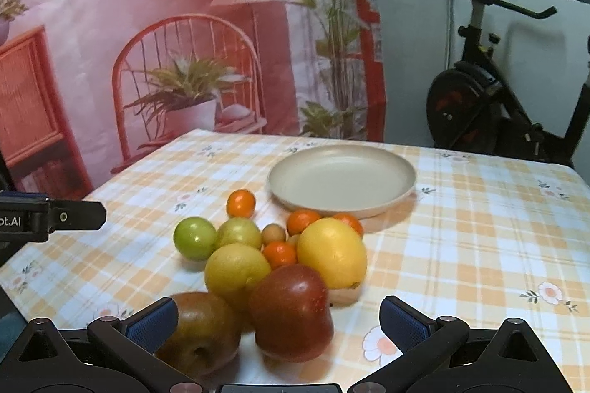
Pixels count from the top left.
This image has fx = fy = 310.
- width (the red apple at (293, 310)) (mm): 52
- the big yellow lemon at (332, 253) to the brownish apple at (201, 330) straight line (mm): 116
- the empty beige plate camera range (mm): 421
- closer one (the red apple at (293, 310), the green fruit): red apple
